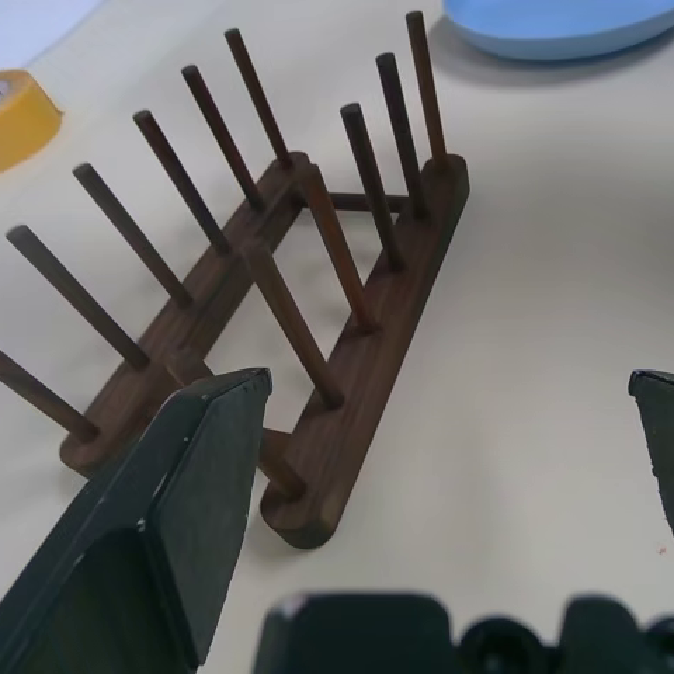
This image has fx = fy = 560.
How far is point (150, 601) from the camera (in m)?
0.064
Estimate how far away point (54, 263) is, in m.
0.178
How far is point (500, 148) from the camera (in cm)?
28.9
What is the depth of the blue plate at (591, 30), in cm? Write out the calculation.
Physical size ≈ 12.1 cm
Edge pixels: (458, 30), (667, 30)
Size in pixels = 667 - 458 = 209 px
Depth = focal length · physical size / size in pixels = 560 · 12.1 / 209 = 32.4 cm
